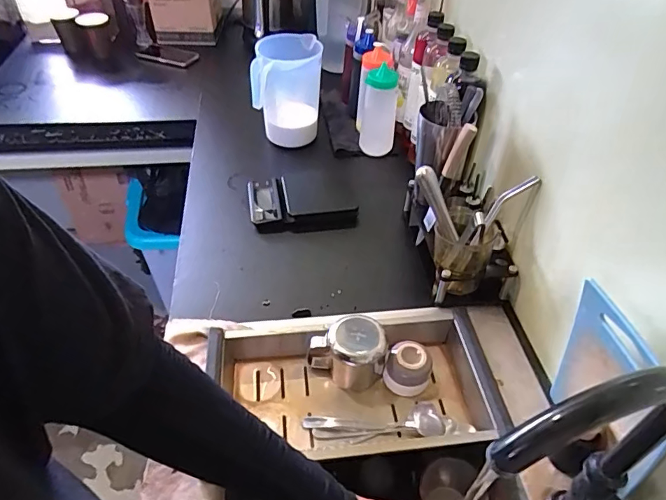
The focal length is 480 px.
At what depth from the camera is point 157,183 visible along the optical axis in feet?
4.943

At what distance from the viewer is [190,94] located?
1.223 metres

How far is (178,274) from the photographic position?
783mm

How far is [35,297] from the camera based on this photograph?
0.301 m

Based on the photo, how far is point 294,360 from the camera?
2.339 ft

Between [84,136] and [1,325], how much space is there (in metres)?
0.955

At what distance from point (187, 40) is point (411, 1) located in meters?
0.695

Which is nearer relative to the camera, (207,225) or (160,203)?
(207,225)

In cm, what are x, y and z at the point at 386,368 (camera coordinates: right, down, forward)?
(7.7, 17.0, 69.1)

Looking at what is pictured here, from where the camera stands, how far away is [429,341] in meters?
0.740

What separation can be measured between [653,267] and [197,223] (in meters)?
0.708

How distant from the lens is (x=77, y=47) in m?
1.286

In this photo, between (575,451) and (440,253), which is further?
(440,253)

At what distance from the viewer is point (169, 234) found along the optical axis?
4.934 ft

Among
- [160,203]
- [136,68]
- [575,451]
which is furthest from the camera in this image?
[160,203]

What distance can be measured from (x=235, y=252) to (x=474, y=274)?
1.315 feet

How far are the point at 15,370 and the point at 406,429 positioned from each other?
468 millimetres

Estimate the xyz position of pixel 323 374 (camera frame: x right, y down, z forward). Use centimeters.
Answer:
(-1.3, 18.1, 70.2)

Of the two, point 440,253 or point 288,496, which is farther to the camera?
point 440,253

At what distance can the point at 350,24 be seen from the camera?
3.674ft

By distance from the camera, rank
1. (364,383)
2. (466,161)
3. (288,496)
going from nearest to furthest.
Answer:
(288,496)
(364,383)
(466,161)

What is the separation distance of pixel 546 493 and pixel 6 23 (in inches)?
64.51

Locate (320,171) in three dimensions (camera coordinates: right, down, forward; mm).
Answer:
(-25, -158, 974)
